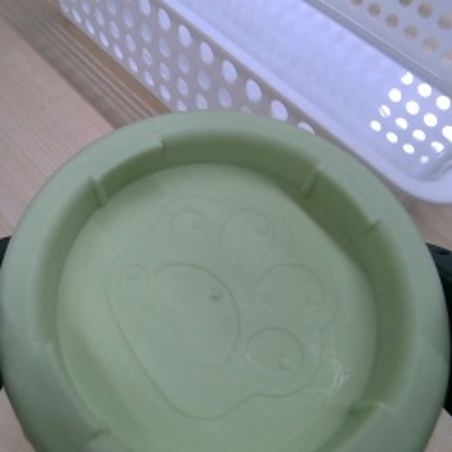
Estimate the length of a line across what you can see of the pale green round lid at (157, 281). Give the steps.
Physical size ≈ 7.7 cm
Edges: (0, 281), (437, 281)
Size in the image = 437 - 0 = 437 px
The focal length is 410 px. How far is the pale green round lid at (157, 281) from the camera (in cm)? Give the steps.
Distance from the camera = focal length · physical size / size in the image = 410 · 7.7 / 437 = 7.2 cm
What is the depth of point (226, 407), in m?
0.069
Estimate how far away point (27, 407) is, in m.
0.063
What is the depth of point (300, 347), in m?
0.073
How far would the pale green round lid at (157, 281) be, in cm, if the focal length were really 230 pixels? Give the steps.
Distance from the camera = focal length · physical size / size in the image = 230 · 7.7 / 437 = 4.1 cm
